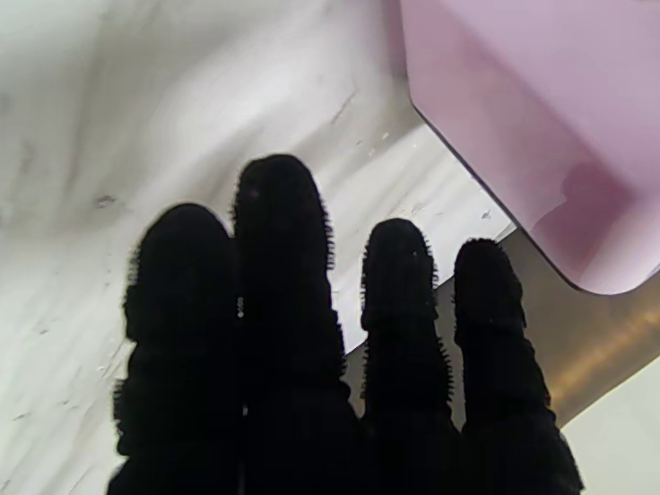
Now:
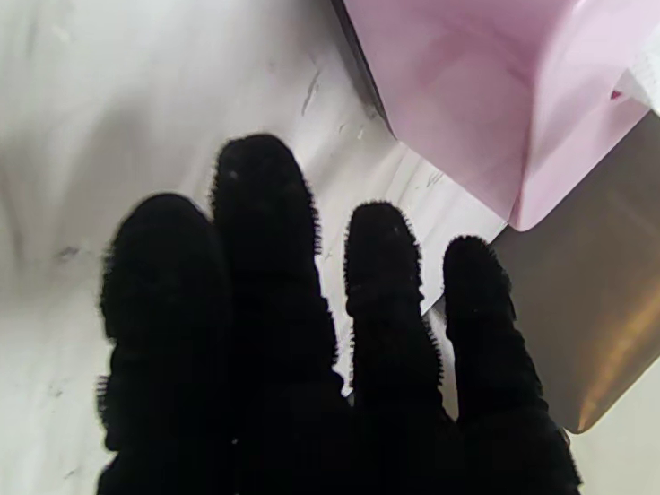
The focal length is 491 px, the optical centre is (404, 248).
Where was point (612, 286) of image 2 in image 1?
[553, 338]
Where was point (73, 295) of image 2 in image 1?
[94, 237]
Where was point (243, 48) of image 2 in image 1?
[304, 60]
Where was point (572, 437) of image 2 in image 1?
hidden
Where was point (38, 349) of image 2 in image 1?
[46, 283]
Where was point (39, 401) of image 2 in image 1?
[25, 334]
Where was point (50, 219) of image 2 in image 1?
[105, 166]
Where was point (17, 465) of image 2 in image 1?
out of view
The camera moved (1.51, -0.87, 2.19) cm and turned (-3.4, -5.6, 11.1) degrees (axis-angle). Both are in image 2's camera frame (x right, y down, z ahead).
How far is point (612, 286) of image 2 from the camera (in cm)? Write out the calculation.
Same point in image 1: (553, 338)
Lens distortion: small
Corrected for the turn = (553, 338) rotated by (3.4, 5.6, -11.1) degrees = (618, 275)
Parallax in y = 275 − 286 = -11 px
Pixels from centre = 275 − 248 = 27 px
Depth = (focal length × move down − pixels from centre × move ahead) ÷ parallax = (491 × (-0.87) − 27 × 2.19) ÷ (-11) = (-427.17 − 59.13) ÷ (-11) = -486.3 ÷ (-11) = 44.2 cm
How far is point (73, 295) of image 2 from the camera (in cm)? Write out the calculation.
Same point in image 1: (94, 237)
Lens distortion: small
Corrected for the turn = (94, 237) rotated by (3.4, 5.6, -11.1) degrees = (158, 262)
Parallax in x = 158 − 73 = 85 px
Pixels from centre = 158 − 404 = -246 px
Depth = (focal length × move right − pixels from centre × move ahead) ÷ parallax = (491 × 1.51 − (-246) × 2.19) ÷ 85 = (741.41 − (-538.74)) ÷ 85 = 1280.15 ÷ 85 = 15.1 cm
